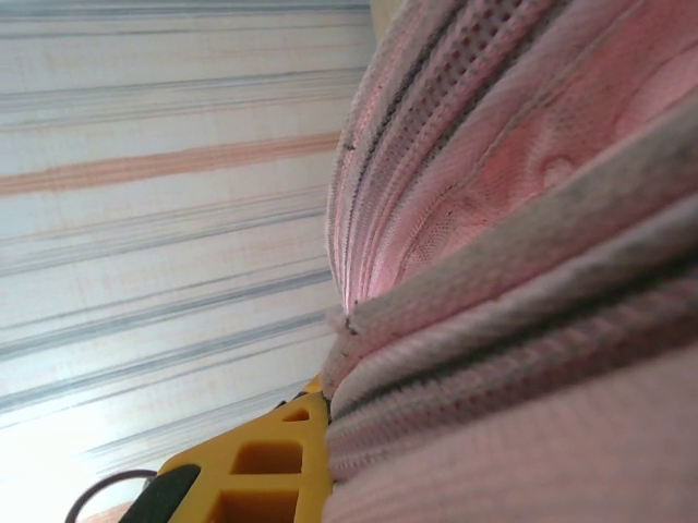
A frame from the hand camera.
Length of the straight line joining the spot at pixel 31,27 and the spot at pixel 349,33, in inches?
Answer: around 18.4 inches
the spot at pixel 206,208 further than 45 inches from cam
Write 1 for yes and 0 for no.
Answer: 0
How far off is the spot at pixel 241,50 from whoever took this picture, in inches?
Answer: around 26.6 inches
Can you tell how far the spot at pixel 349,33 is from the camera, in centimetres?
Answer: around 73.4 centimetres
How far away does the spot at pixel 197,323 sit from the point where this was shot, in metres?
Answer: around 0.688 metres
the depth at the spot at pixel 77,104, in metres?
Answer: around 0.602 metres
